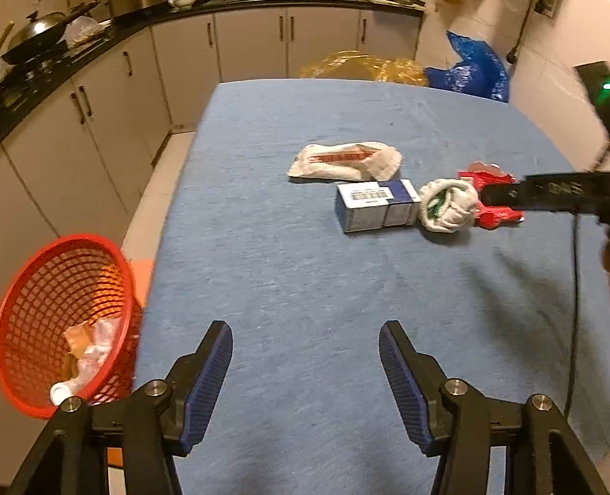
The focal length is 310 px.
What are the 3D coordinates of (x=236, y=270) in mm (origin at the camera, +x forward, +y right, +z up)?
(269, -62, -21)

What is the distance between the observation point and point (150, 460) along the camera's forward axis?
0.163 ft

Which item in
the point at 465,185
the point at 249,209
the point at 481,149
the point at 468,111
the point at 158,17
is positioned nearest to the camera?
the point at 465,185

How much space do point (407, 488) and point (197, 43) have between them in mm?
1812

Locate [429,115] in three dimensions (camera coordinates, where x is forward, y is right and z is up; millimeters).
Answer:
(482, 223, 238)

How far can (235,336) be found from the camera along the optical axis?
0.756 feet

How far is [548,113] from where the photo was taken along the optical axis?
58.1 centimetres

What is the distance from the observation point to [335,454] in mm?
177

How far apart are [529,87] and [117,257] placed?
1.043m

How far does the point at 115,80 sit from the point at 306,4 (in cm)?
97.8

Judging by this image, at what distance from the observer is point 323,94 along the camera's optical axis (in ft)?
1.649

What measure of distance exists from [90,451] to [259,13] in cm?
169.5

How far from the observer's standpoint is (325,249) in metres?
0.287

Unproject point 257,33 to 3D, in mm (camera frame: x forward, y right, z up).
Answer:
(1296, -246, 1107)

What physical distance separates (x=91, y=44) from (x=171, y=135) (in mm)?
897

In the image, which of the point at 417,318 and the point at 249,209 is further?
the point at 249,209

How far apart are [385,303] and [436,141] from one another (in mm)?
302

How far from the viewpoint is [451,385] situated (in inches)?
2.93

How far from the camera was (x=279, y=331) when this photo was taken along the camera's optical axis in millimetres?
235

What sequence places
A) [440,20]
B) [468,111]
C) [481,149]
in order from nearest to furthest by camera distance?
[481,149]
[468,111]
[440,20]

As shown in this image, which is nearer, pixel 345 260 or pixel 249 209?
pixel 345 260

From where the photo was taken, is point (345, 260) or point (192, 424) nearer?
point (192, 424)

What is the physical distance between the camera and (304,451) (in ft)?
0.583
